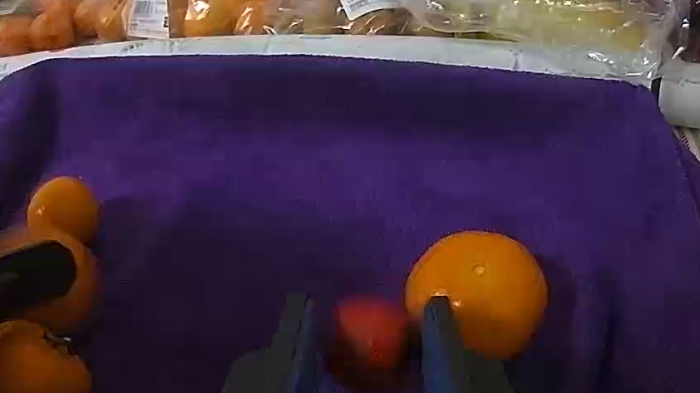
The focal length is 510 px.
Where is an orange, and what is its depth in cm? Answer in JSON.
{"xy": [493, 284], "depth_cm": 13.4}
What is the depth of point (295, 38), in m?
0.252
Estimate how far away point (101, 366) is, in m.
0.157
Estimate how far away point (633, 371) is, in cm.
12.4
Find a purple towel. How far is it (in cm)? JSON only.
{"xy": [258, 179], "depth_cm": 21.7}
